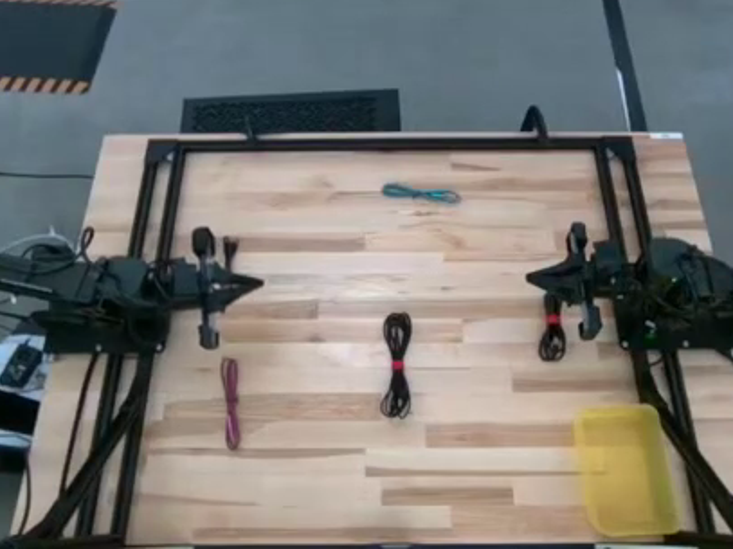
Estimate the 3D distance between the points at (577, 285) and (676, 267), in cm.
13.4
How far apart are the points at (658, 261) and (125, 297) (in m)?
0.728
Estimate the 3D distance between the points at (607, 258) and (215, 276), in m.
0.572
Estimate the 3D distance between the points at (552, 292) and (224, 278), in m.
0.502
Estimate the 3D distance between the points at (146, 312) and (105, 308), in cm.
5.7
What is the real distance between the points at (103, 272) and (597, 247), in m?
0.690
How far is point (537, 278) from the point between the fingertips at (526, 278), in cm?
1.7
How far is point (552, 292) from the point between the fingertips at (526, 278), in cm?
4.4
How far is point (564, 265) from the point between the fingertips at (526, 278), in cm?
6.0
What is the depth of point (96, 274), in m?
0.781
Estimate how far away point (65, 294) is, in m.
0.841
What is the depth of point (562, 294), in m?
0.880
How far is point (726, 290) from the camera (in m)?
0.840
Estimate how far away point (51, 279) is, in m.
0.852
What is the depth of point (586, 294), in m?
0.852
